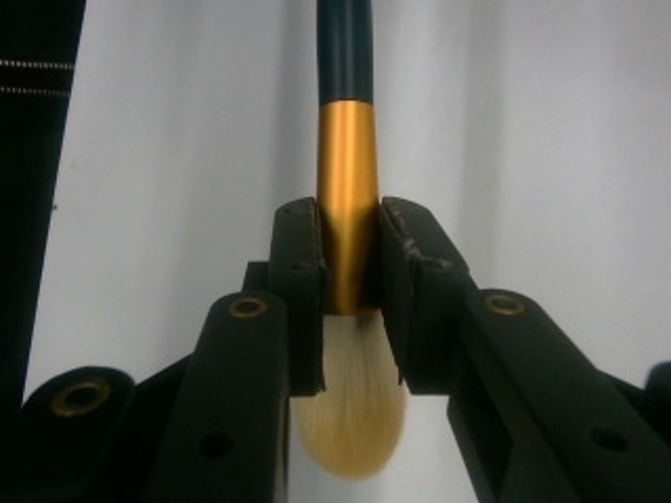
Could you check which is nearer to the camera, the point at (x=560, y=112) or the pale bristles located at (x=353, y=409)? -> the pale bristles located at (x=353, y=409)
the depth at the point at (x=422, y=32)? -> 7.7 inches
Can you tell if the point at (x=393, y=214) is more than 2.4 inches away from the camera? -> yes
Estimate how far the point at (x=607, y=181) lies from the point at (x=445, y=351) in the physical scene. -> 5.7 inches
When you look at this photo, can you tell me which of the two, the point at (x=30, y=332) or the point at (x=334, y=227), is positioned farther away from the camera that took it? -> the point at (x=30, y=332)
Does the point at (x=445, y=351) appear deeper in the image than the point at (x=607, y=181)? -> no
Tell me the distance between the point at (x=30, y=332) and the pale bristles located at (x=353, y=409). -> 6.8 inches
